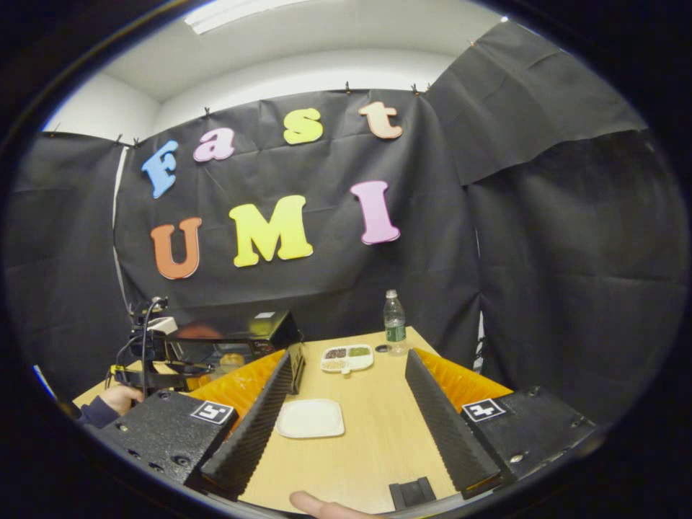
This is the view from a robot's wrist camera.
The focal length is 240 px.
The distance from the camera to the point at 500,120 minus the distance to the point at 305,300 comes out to -39.2 cm.
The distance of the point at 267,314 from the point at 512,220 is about 89.1 cm.
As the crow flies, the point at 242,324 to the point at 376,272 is 57.5 cm.
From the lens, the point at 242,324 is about 55.1 cm away.
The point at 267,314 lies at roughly 63.3 cm from the camera.
